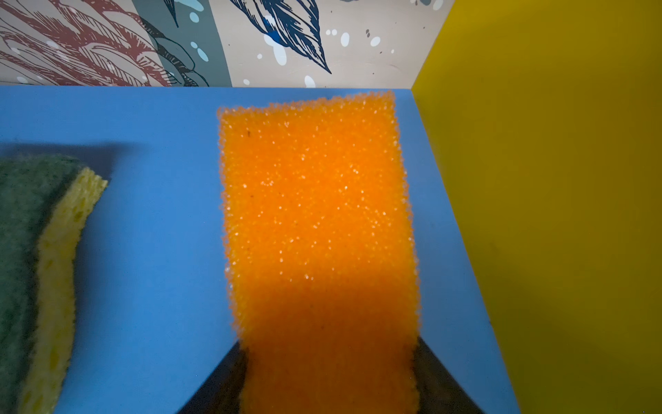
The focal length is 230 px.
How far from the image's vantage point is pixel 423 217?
5.47 inches

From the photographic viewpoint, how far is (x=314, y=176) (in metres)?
0.08

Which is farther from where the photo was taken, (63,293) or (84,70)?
(84,70)

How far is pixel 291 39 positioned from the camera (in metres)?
0.29

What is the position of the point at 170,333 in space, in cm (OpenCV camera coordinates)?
(-7.0, 5.3, 10.2)

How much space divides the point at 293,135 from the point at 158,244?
89 millimetres

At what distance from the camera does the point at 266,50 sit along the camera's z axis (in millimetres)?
303

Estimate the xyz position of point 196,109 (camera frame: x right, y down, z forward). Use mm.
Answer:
(-86, -56, 150)

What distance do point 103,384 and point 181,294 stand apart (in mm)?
38

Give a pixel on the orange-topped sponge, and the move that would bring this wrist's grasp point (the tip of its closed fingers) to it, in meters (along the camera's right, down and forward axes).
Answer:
(314,215), offset (-0.004, -0.047, -0.014)

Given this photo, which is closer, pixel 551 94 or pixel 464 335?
pixel 551 94

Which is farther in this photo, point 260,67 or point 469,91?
point 260,67

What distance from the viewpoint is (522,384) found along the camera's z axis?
0.344 feet

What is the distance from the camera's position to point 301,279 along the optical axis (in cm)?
7.8

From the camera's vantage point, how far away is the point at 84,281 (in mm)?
105

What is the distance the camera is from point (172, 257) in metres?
0.11

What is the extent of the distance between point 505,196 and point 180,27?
1.212 ft

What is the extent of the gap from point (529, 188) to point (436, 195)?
52 mm
